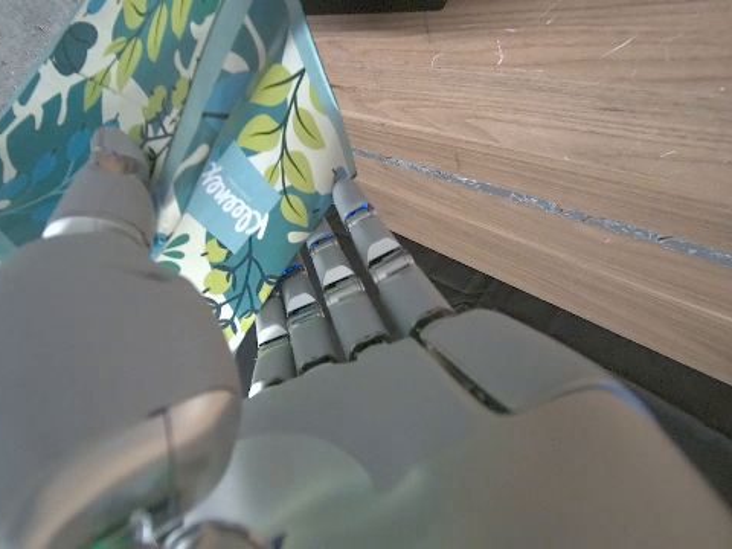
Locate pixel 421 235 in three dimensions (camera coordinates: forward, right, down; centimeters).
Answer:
(68.7, 10.1, -6.8)

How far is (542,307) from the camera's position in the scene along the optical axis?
2.016 ft

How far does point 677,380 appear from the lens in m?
0.534

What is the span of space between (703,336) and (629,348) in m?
0.125

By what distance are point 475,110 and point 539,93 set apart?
61mm

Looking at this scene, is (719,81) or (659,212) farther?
(659,212)

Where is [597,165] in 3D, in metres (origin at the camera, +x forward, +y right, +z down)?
(0.319, 0.186, -0.082)

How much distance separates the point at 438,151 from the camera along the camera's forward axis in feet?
1.399

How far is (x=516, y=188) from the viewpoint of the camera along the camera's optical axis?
40.3cm

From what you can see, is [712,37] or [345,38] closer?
[712,37]

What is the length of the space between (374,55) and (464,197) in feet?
0.677

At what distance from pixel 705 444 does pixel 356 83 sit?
598 millimetres

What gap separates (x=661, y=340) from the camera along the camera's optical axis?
502 mm

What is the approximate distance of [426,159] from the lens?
0.454 metres

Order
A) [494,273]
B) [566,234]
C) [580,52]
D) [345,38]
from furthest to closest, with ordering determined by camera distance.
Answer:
[494,273] → [566,234] → [345,38] → [580,52]

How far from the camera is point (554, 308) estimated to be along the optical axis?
60.6cm

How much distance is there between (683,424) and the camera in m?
0.515

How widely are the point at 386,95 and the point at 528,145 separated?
153 millimetres

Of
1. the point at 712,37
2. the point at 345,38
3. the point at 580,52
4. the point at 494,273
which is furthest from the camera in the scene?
the point at 494,273

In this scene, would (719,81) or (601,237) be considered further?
(601,237)

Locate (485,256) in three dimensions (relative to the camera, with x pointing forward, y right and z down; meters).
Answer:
(0.593, 0.187, -0.025)

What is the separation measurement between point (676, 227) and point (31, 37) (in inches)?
46.35

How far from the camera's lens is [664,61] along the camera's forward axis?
230 mm
